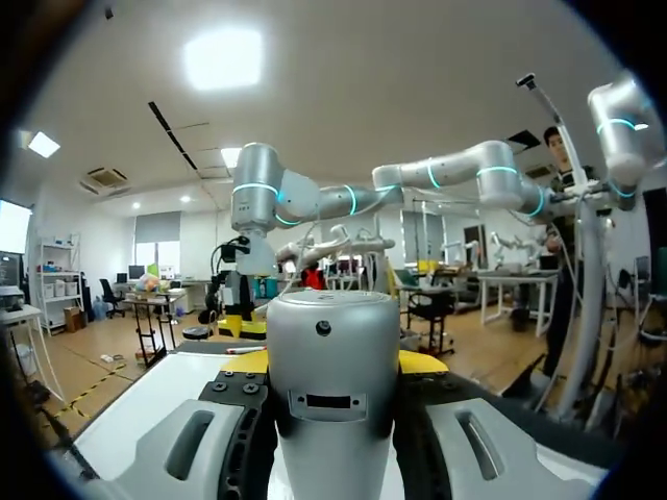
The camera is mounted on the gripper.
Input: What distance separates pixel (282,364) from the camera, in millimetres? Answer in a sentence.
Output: The distance from the camera to pixel (282,364) is 70 mm.
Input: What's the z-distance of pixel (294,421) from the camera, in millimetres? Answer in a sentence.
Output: The depth of pixel (294,421) is 65 mm.
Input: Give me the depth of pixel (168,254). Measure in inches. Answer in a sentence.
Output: The depth of pixel (168,254) is 149.1 in.
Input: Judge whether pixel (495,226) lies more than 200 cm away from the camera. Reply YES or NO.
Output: YES
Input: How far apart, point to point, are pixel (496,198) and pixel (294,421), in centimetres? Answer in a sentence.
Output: Pixel (496,198) and pixel (294,421) sit about 60.2 cm from each other.
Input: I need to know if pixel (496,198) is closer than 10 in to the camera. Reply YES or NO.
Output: NO
